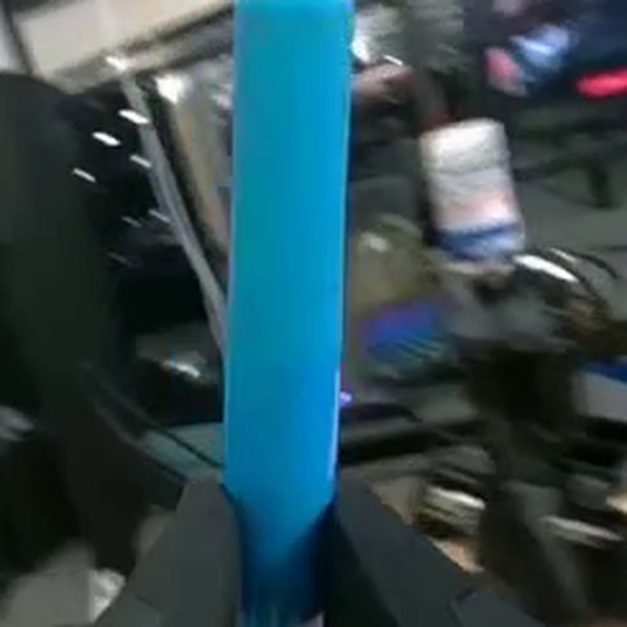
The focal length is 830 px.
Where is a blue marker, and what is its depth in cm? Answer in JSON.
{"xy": [293, 11], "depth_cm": 8.1}
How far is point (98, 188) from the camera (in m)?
4.062
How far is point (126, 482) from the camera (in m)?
0.720
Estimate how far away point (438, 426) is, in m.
0.987
